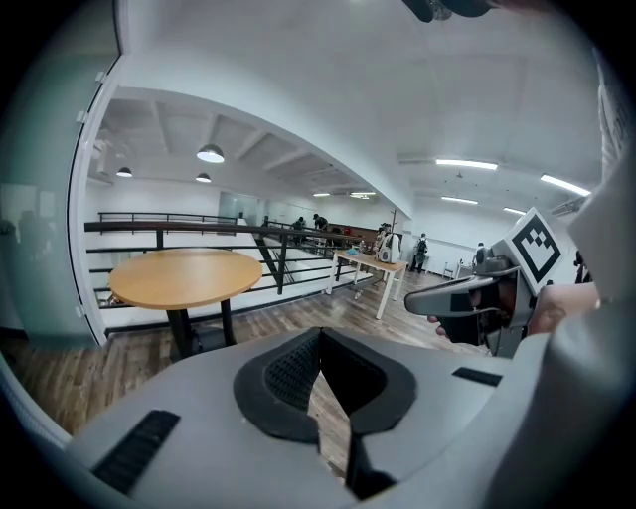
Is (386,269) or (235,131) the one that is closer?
(386,269)

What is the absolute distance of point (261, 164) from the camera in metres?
5.86

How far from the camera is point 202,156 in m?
2.10

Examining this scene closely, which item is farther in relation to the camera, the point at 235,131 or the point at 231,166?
the point at 231,166

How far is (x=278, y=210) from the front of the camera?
6856 mm

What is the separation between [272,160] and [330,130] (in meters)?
4.60

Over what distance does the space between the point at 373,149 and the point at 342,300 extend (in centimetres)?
323.3

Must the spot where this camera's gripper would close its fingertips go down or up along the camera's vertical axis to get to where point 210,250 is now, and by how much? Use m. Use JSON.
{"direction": "up", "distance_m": 0.085}

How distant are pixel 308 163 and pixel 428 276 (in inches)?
250.55

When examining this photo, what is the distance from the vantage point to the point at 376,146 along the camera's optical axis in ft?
9.51

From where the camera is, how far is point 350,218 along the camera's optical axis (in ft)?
21.16

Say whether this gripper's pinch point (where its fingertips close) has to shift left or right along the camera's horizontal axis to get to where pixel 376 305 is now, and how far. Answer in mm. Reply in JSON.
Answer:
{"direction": "right", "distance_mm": 922}

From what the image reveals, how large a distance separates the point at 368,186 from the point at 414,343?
10.119 ft

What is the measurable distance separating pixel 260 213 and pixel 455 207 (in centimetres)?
882.9

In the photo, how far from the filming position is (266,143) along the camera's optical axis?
422.9 cm

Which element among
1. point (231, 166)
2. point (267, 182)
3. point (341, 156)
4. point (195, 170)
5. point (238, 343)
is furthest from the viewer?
point (267, 182)

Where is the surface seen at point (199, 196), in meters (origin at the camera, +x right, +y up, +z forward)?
(-4.953, 2.355, 4.996)

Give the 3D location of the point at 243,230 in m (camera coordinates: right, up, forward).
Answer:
(-0.811, 0.250, 1.502)

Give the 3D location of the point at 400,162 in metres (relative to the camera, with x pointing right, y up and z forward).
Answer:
(2.397, 2.686, 3.721)

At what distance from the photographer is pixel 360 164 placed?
256.8 centimetres

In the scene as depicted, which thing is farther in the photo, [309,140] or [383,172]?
[383,172]

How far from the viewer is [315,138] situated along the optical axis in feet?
5.68

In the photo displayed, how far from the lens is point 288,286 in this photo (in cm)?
227.1

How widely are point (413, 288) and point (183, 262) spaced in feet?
13.95

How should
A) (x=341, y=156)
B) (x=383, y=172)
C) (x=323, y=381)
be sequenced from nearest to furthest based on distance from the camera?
(x=323, y=381) → (x=341, y=156) → (x=383, y=172)

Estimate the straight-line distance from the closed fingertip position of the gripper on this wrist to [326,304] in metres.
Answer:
2.16

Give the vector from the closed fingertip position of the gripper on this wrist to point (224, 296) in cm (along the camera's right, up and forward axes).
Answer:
(-42.9, -13.8, 47.5)
